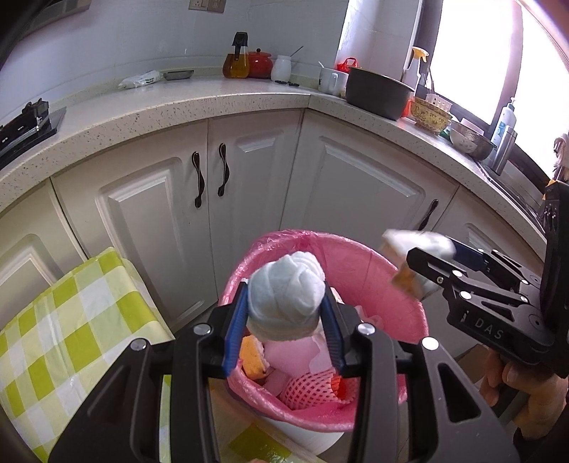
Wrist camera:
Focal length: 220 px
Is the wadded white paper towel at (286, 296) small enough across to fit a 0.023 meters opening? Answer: Nope
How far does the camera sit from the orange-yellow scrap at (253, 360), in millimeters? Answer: 227
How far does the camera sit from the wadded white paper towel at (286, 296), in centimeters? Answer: 10.5
